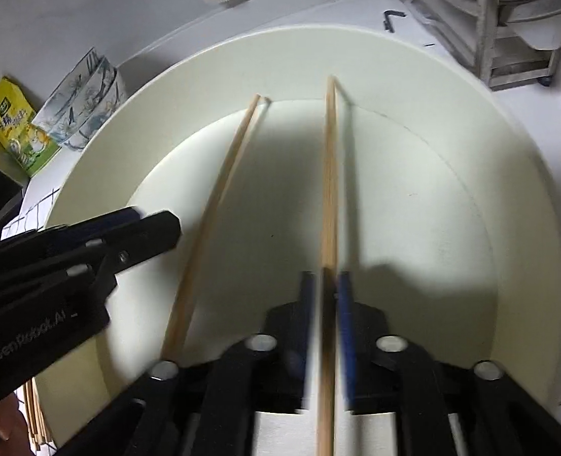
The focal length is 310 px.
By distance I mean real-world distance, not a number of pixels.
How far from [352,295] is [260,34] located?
0.530ft

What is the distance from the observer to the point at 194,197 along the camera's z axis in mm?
206

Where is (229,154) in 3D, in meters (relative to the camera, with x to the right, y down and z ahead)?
(-0.035, -0.049, 0.205)

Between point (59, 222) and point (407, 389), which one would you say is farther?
point (59, 222)

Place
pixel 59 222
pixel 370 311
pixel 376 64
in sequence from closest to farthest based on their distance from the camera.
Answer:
pixel 370 311
pixel 376 64
pixel 59 222

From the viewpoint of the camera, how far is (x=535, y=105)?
15.9 centimetres

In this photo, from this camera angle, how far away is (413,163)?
156 mm

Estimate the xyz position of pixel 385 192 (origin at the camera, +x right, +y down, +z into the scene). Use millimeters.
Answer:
(55, -19, 157)

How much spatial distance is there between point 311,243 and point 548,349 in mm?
121

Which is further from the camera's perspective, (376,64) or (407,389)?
(376,64)

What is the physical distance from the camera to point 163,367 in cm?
7.1

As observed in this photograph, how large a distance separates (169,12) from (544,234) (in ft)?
1.38

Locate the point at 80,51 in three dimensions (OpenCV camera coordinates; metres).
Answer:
(-0.293, -0.236, 0.321)

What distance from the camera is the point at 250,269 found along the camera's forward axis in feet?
0.55

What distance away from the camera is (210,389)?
0.06 meters

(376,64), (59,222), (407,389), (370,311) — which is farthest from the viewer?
(59,222)

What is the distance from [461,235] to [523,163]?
5.4 cm

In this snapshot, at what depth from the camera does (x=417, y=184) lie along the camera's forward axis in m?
0.15

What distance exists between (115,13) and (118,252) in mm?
363

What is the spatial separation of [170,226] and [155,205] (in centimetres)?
9.5

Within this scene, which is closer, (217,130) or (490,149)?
(490,149)

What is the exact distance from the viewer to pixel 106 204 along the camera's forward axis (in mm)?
220

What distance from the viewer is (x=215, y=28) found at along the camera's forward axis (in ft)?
1.07
